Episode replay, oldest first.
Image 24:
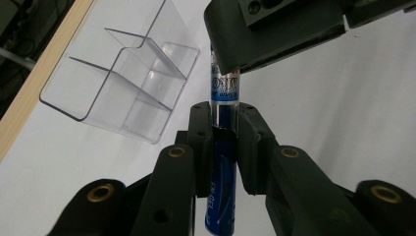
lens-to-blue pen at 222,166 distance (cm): 9
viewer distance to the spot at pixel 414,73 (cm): 18
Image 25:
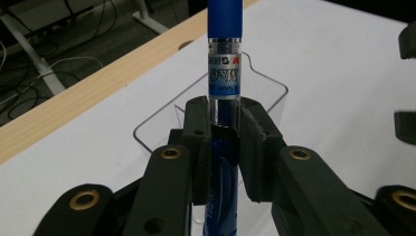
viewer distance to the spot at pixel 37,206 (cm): 26
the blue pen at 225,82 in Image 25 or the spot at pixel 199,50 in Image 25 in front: blue pen at 225,82 in Image 25
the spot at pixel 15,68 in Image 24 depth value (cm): 146
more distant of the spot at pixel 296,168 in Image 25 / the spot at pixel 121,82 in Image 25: spot at pixel 121,82 in Image 25
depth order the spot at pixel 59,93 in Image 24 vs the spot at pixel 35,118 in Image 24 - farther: spot at pixel 35,118 in Image 24
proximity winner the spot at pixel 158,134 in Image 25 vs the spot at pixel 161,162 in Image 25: spot at pixel 161,162 in Image 25
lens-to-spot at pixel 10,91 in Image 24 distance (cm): 140
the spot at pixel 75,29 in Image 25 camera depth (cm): 173
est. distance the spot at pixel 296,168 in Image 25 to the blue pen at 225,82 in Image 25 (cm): 4
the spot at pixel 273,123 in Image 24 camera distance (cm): 21
